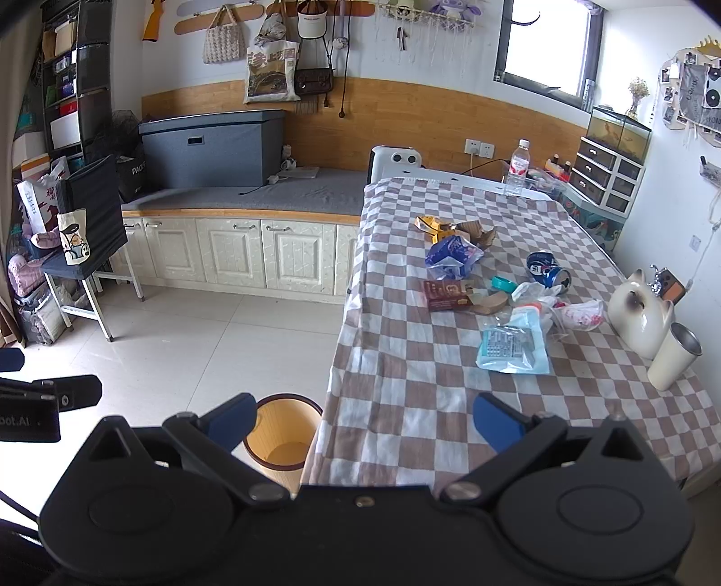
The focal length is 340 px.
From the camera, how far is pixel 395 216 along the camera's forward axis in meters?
0.795

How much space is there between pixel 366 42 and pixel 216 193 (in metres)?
1.095

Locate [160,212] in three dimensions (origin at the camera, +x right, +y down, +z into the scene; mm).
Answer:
(-1007, -487, 1353)

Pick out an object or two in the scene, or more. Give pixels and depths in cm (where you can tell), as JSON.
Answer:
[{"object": "white-red bag", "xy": [581, 313], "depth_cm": 46.6}, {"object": "cat-shaped white jug", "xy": [640, 316], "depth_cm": 47.0}, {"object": "yellow wrapper", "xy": [431, 226], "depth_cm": 72.2}, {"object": "brown box", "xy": [446, 295], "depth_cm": 51.8}, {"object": "light blue packet", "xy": [514, 347], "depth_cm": 39.6}, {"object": "water bottle", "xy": [518, 167]}]

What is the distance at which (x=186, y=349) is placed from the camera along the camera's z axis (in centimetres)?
135.9

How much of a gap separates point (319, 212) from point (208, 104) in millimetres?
1105

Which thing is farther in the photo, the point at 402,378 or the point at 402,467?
the point at 402,378

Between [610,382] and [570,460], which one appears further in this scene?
[610,382]

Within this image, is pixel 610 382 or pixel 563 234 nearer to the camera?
pixel 610 382

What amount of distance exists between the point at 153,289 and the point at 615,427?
6.799 feet

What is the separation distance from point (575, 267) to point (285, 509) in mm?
857

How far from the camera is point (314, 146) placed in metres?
1.700

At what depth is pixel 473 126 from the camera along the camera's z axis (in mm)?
1568

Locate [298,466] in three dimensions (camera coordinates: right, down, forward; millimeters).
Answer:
(-178, 390, 779)

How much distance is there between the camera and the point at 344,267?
1.541 metres

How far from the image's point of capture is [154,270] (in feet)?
5.273

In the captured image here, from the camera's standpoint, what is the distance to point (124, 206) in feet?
4.342

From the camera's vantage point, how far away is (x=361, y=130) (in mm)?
1631
